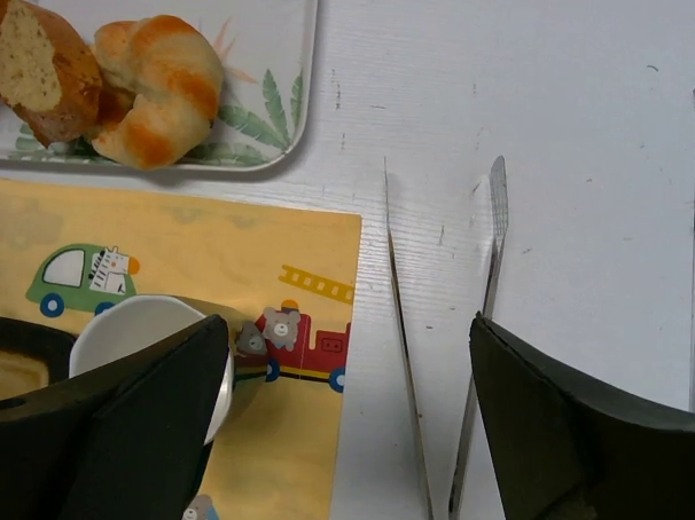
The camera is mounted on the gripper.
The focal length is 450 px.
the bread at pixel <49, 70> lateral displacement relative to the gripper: 0.203 metres to the left
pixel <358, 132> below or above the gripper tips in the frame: above
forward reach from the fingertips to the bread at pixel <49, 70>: 0.206 metres
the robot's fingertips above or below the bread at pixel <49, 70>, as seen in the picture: below
